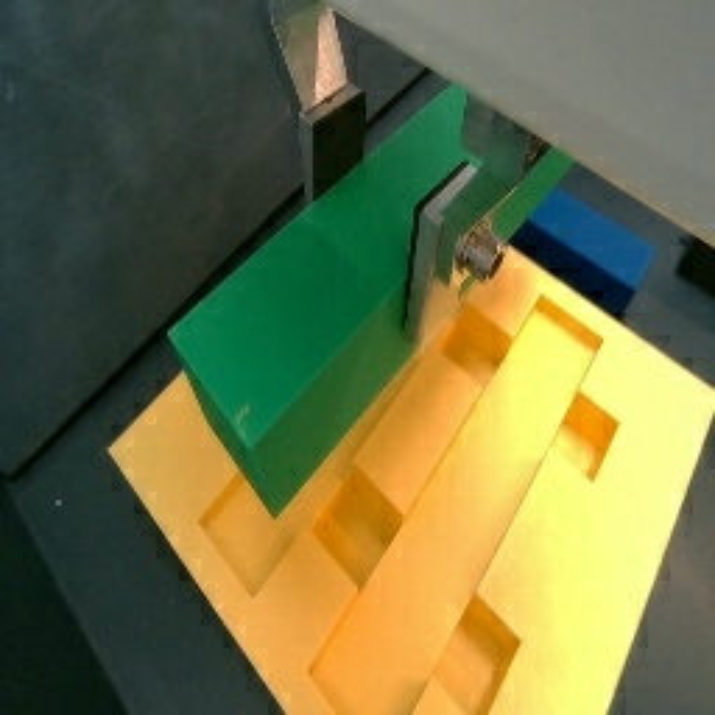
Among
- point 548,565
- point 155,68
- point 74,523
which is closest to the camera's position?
point 548,565

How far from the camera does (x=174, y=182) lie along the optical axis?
32.0 cm

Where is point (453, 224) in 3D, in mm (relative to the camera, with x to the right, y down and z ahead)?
(25, -24, 104)

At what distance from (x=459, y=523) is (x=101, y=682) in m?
0.192

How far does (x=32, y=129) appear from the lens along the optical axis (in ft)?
0.892

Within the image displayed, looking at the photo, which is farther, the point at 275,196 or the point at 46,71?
the point at 275,196

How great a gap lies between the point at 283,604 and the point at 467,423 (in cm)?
11.7

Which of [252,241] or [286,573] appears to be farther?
[252,241]

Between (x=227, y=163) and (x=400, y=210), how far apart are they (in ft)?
0.818

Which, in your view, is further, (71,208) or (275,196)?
(275,196)

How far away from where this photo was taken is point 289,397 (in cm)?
10.7

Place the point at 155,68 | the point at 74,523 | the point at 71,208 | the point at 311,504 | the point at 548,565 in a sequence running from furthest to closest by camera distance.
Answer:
the point at 155,68, the point at 71,208, the point at 74,523, the point at 311,504, the point at 548,565

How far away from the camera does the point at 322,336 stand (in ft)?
0.375

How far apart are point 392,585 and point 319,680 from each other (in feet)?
0.144

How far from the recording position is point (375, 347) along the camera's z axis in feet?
0.420

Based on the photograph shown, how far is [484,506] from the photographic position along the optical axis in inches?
8.58

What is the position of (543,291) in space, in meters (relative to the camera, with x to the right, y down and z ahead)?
(0.117, -0.031, 0.264)

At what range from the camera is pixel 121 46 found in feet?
0.978

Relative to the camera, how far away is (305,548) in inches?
7.95

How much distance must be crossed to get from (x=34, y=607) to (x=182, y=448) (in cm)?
9.7

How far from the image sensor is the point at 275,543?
213 mm

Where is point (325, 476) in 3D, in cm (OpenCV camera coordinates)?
(-1.2, 4.5, 22.7)

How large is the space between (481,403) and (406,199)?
13.2cm
